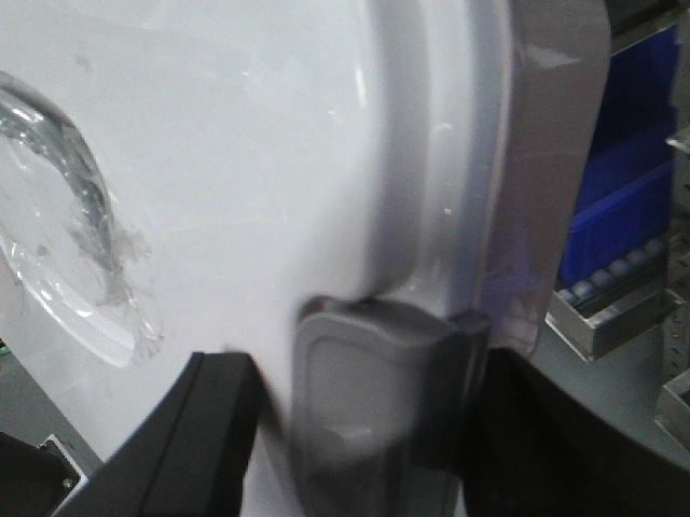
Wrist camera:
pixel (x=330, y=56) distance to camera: 7.4 centimetres
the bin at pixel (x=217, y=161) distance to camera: 9.8 centimetres
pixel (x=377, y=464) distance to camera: 9.2 centimetres
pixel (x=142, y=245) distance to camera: 13.1 centimetres
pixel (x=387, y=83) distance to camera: 7.1 centimetres
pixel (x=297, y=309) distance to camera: 9.8 centimetres
